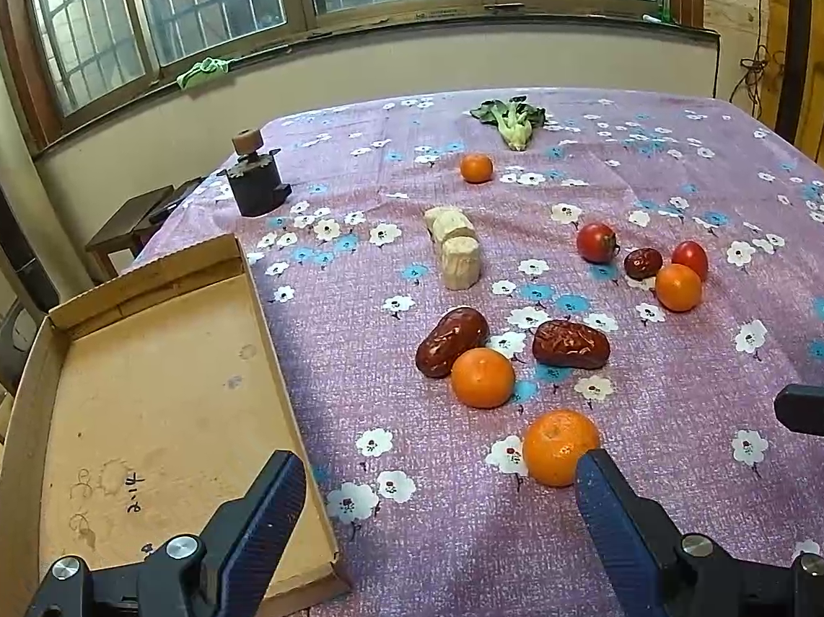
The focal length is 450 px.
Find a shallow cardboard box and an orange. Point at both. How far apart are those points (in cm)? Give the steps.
Shallow cardboard box: at (150, 411), depth: about 24.8 cm
Orange: at (559, 437), depth: about 18.9 cm
Difference across the image: about 24.5 cm
Depth difference = 24.8 - 18.9 = 5.9 cm
Distance = sqrt(difference across the image^2 + depth difference^2) = sqrt(24.5^2 + 5.9^2) = 25.2 cm
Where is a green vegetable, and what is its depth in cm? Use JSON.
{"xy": [515, 117], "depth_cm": 52.1}
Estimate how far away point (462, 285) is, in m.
0.311
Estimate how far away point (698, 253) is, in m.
0.278
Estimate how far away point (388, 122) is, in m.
0.631
